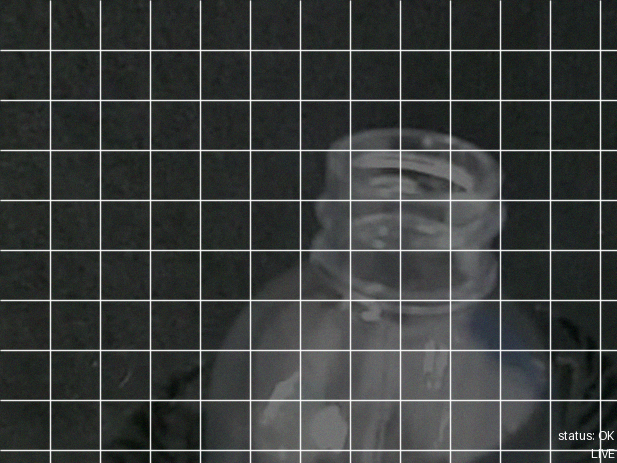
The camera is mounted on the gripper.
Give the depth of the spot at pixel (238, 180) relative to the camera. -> 18.4 centimeters.
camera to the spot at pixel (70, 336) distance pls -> 18.7 centimeters.
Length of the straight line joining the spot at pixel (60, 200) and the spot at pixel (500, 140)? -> 8.8 centimeters.
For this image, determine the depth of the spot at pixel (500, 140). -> 18.4 centimeters.
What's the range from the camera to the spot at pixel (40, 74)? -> 18.1 centimeters.
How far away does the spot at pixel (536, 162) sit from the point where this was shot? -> 18.4 centimeters.
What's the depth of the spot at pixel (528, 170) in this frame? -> 18.4 centimeters.
